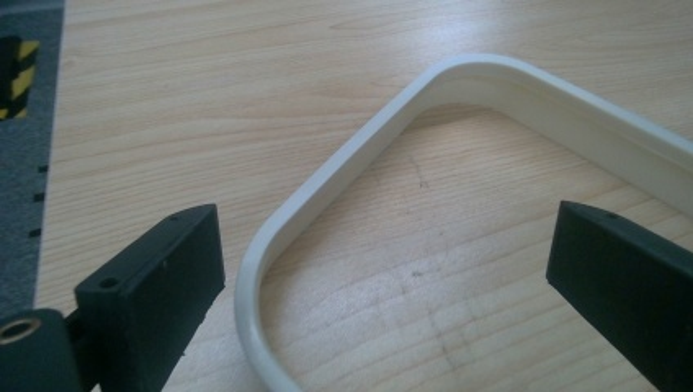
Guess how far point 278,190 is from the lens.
0.167 metres.
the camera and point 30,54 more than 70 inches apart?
No.
